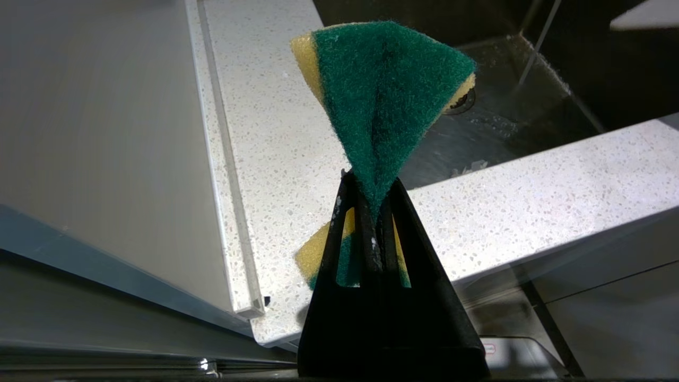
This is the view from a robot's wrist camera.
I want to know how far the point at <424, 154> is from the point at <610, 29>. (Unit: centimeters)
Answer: 39.3 cm.
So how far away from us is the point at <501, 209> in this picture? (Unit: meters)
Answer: 0.344 m.
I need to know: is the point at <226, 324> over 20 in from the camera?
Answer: No.
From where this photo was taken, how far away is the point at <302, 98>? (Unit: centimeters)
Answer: 42.6 cm.
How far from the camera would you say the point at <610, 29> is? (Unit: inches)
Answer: 23.9 in.
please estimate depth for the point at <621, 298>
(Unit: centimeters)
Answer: 71.5 cm.
